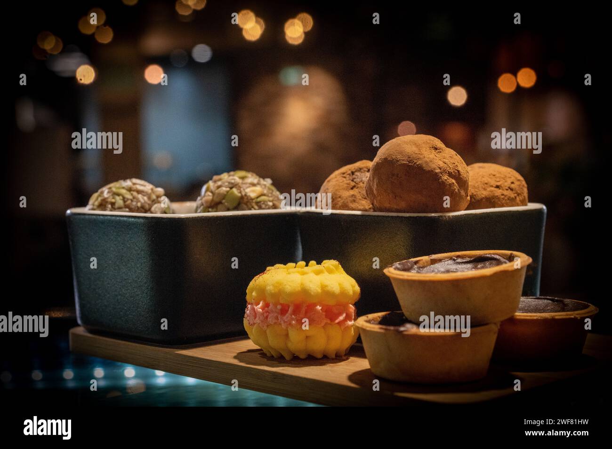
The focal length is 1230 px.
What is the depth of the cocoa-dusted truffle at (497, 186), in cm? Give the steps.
Endpoints: (468, 188), (527, 188)
Actual size ≈ 2.2 cm
Size in the image = 527 − 468 = 59 px
Depth = focal length × actual size / size in the image = 1230 × 2.2 / 59 = 45.9 cm
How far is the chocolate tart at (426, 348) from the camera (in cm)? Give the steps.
Endpoints: (354, 323), (495, 342)
Actual size ≈ 4.5 cm
Size in the image = √((495 − 354)² + (342 − 323)²) = 142 px
Depth = focal length × actual size / size in the image = 1230 × 4.5 / 142 = 39.0 cm
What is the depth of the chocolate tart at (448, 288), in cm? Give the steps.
Endpoints: (383, 270), (527, 270)
Actual size ≈ 4.5 cm
Size in the image = 527 − 383 = 144 px
Depth = focal length × actual size / size in the image = 1230 × 4.5 / 144 = 38.4 cm
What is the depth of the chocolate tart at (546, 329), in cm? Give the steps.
Endpoints: (499, 329), (590, 329)
Actual size ≈ 3.1 cm
Size in the image = 590 − 499 = 91 px
Depth = focal length × actual size / size in the image = 1230 × 3.1 / 91 = 41.9 cm
